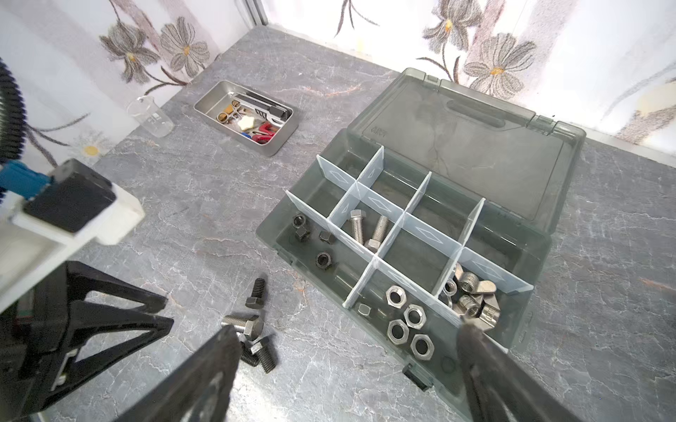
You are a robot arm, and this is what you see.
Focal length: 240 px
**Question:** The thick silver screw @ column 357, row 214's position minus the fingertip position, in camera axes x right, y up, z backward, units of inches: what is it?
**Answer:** (0.8, 1.5, -9.1)

